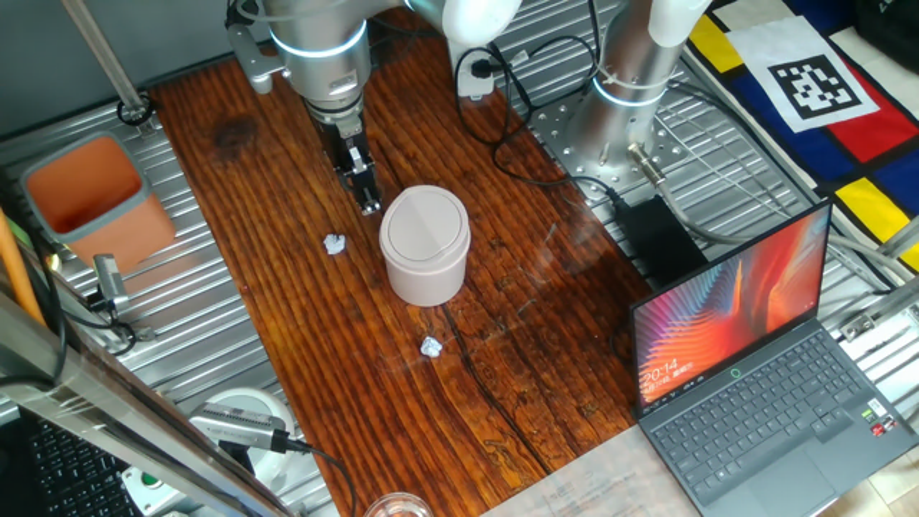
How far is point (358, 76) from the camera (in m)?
0.73
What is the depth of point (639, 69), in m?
1.01
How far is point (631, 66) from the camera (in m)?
1.01
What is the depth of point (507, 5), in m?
0.64
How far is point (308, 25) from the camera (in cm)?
64.3
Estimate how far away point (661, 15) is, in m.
0.90
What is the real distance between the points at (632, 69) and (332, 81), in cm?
51.2
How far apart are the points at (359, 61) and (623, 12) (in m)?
0.45
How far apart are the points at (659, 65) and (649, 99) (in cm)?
8.2
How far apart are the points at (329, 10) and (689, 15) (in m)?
0.54
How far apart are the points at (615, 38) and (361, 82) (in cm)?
45.1
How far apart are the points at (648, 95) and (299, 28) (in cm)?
62.4
